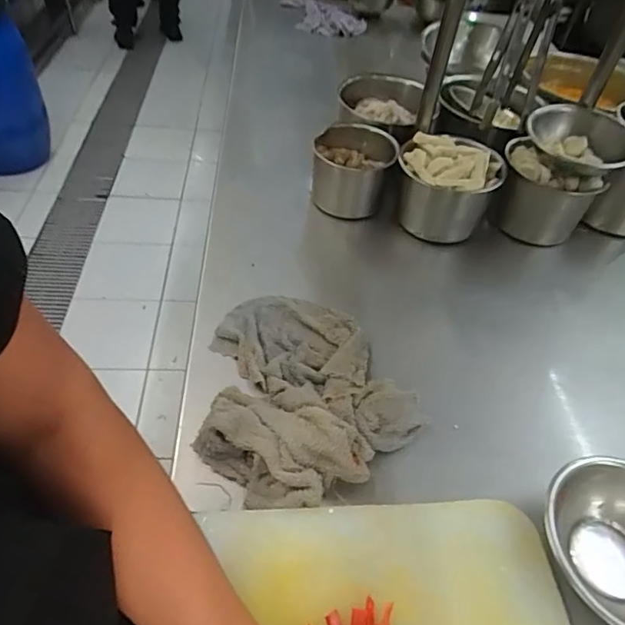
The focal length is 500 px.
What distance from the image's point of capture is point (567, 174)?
0.726 meters

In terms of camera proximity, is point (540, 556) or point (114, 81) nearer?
point (540, 556)

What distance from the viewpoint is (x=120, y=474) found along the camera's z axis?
32.5cm

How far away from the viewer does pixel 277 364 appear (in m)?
0.572

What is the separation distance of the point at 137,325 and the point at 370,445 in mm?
1344

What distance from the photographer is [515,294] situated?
0.711 metres

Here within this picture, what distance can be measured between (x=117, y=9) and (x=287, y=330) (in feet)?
8.239

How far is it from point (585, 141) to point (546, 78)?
1.315ft

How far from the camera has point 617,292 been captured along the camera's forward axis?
29.03 inches

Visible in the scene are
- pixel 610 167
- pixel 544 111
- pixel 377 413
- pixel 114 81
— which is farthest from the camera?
pixel 114 81

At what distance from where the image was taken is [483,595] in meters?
0.423

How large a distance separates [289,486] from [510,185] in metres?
0.538

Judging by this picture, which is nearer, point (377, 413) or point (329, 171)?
point (377, 413)

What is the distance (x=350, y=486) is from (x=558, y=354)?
0.345 metres

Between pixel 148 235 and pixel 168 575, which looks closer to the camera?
pixel 168 575

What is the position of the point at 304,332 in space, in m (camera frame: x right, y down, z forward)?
(-0.010, 0.025, 0.624)

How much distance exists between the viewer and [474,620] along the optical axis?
41.1 cm

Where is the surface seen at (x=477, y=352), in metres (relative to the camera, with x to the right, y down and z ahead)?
(0.229, 0.056, 0.691)

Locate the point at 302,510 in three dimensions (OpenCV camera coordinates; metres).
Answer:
(-0.009, 0.181, 0.454)

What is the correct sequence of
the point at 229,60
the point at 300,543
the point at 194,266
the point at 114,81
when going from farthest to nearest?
the point at 114,81, the point at 229,60, the point at 194,266, the point at 300,543

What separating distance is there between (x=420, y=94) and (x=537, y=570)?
2.622 ft

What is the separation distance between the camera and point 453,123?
0.820 m

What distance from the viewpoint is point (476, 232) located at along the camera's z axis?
2.731 feet
